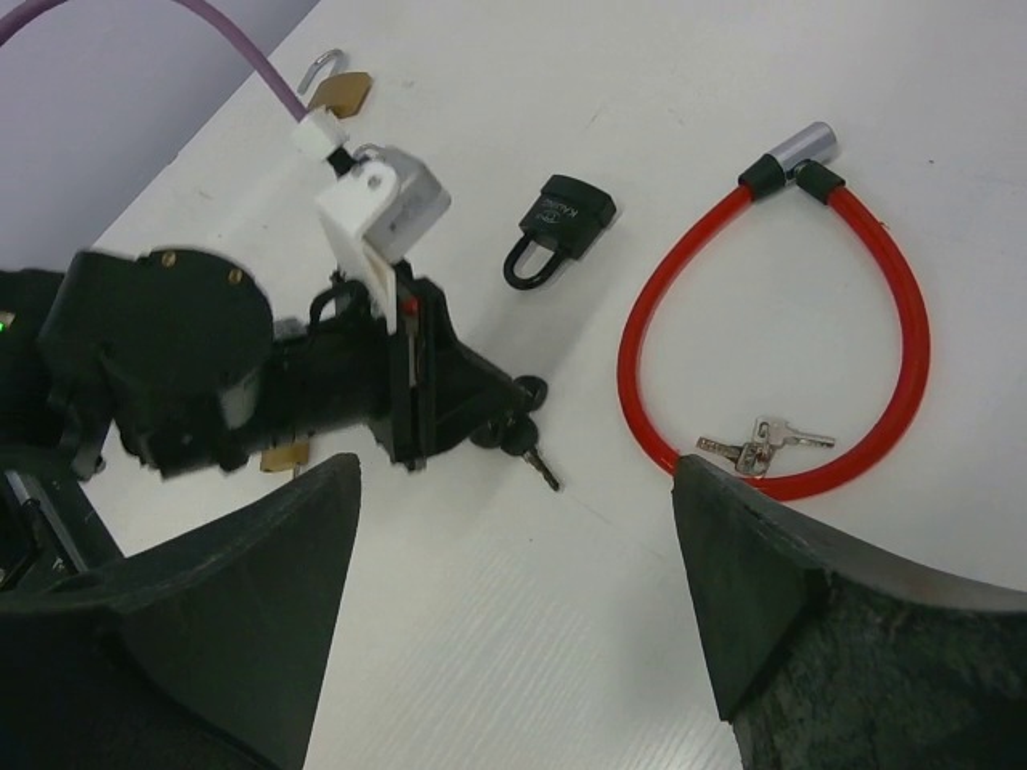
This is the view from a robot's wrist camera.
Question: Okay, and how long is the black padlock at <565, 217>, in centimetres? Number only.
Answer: 8.7

